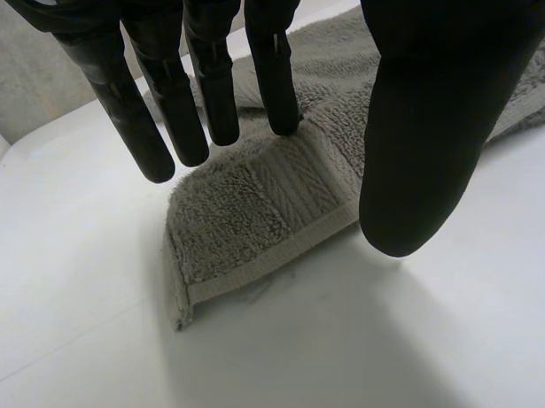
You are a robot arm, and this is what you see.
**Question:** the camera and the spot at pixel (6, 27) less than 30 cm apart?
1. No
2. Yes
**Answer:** 1

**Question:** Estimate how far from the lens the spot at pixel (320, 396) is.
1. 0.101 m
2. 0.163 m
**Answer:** 1

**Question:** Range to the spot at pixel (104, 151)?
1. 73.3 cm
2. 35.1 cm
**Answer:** 2

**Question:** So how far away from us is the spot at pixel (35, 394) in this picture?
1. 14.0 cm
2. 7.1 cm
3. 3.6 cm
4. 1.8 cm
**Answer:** 1

